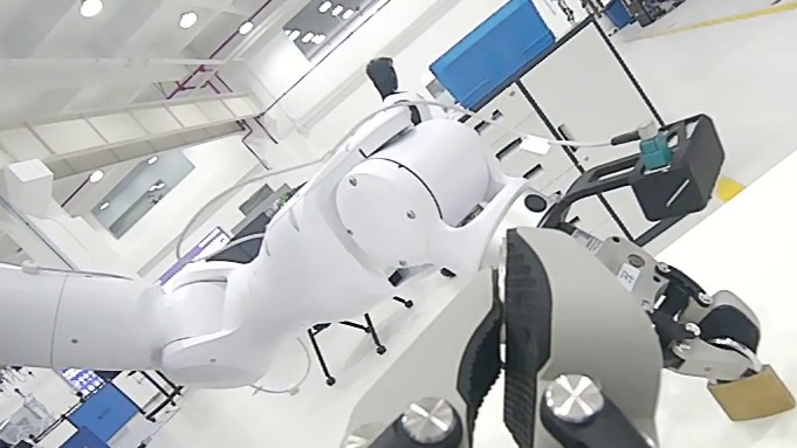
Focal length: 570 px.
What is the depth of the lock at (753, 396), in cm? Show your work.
Physical size: about 4.3 cm
Opposite edges: (718, 405), (787, 388)
Size in pixels = sqrt((787 - 718)^2 + (405 - 388)^2) = 71 px
Distance from the camera = focal length * physical size / size in pixels = 570 * 4.3 / 71 = 34.5 cm
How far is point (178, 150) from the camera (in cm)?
531.1
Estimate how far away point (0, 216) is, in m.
4.220
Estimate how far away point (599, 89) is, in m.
1.924
